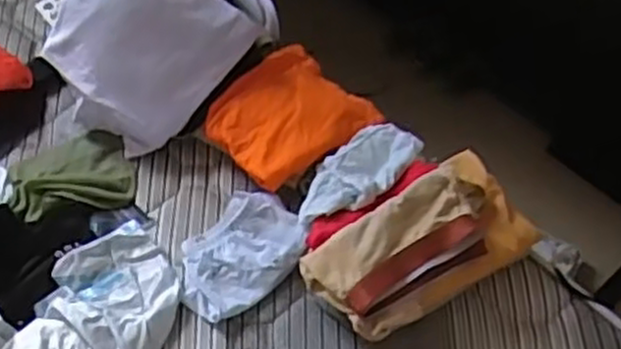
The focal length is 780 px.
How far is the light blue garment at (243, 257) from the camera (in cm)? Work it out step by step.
Endpoints: (185, 306), (286, 208)
True size: about 18.4 cm
Apparent size = sqrt((286 - 185)^2 + (306 - 208)^2) = 141 px
Distance from the camera = focal length * true size / apparent size = 780 * 18.4 / 141 = 101.8 cm
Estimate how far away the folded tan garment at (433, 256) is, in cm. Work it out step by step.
Endpoints: (326, 303), (502, 187)
True size: about 26.4 cm
Apparent size = sqrt((502 - 326)^2 + (303 - 187)^2) = 211 px
Distance from the camera = focal length * true size / apparent size = 780 * 26.4 / 211 = 97.6 cm
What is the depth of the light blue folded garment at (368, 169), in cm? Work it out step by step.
Endpoints: (299, 222), (413, 134)
True size: about 19.1 cm
Apparent size = sqrt((413 - 299)^2 + (222 - 134)^2) = 144 px
Distance from the camera = focal length * true size / apparent size = 780 * 19.1 / 144 = 103.5 cm
